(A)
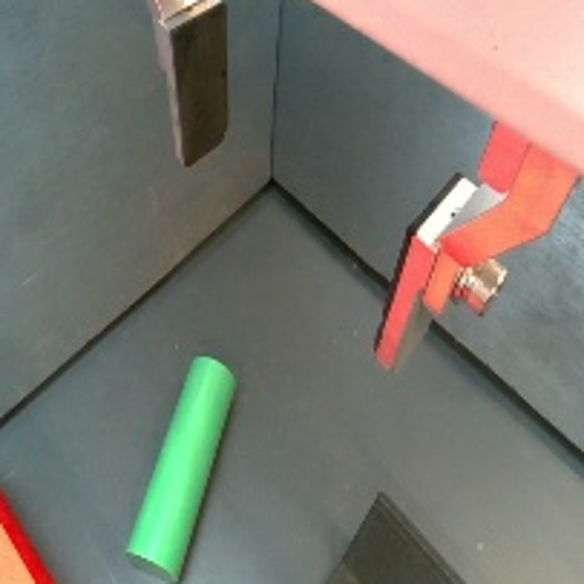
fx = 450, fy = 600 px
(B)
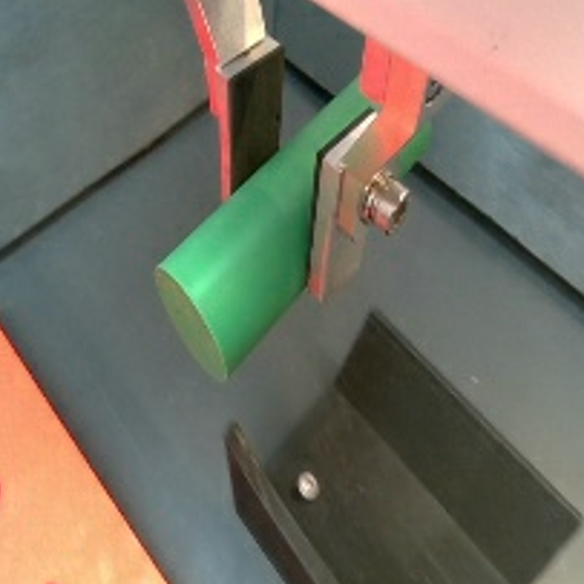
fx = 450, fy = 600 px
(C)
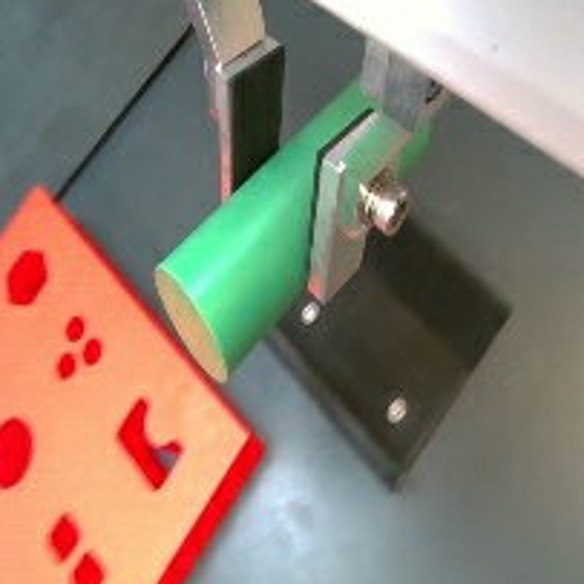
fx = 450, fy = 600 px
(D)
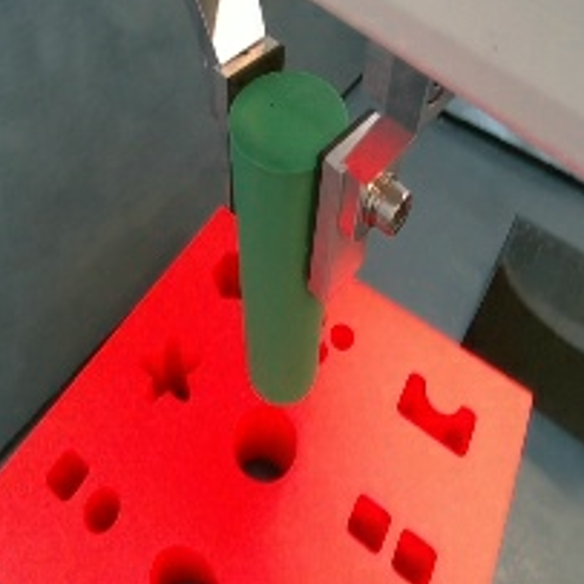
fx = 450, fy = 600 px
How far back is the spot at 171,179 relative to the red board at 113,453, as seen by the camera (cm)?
13.0cm
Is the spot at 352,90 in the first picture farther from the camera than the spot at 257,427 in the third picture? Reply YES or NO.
YES
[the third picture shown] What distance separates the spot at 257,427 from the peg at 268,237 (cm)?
19.3cm
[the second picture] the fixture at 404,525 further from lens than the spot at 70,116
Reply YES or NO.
NO
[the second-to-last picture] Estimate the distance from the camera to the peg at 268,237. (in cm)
13.8cm
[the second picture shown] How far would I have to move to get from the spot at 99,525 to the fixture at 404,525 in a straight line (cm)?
14.6cm
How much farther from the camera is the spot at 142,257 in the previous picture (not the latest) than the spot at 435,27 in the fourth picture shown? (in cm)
29.5cm
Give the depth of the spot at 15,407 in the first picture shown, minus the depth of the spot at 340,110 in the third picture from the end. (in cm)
14.1cm
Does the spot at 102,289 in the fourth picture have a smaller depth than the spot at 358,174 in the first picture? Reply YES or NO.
YES
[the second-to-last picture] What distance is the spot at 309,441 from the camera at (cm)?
30.3cm
